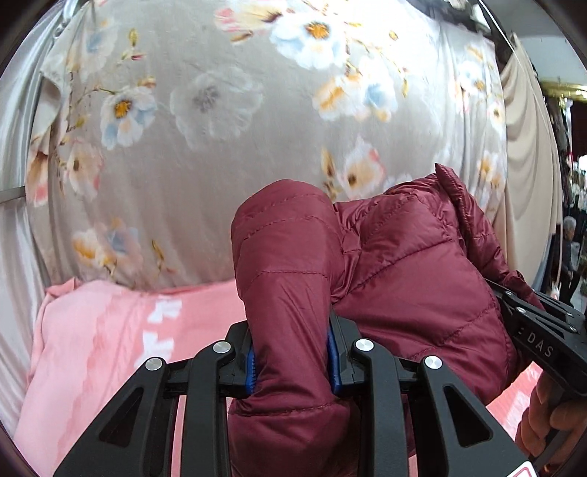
Operator: Distance of pixel [467, 105] from the lens in inches?
Robot: 24.0
Operator: checking depth order, pixel [253, 87] or pixel [423, 131] nearer the camera?
Robot: pixel [253, 87]
Operator: how far pixel [467, 105] from pixel [253, 87]
[inches]
Robot: 33.1
